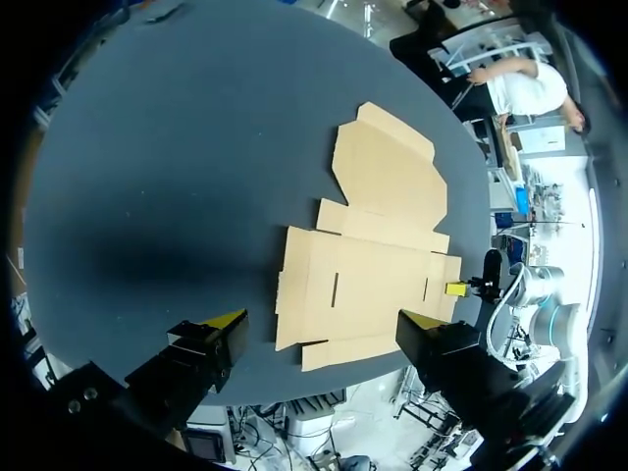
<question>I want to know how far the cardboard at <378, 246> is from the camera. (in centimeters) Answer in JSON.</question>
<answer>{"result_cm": 29.4}</answer>
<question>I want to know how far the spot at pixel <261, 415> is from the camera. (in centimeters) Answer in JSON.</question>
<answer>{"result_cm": 76.8}</answer>
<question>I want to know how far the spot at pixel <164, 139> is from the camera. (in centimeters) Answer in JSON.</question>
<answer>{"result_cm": 15.2}</answer>
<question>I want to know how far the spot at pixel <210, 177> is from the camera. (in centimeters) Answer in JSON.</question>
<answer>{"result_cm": 18.3}</answer>
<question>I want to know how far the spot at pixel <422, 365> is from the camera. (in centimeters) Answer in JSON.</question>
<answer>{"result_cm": 8.1}</answer>
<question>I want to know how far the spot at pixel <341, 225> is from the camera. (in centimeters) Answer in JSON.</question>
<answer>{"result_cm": 26.2}</answer>
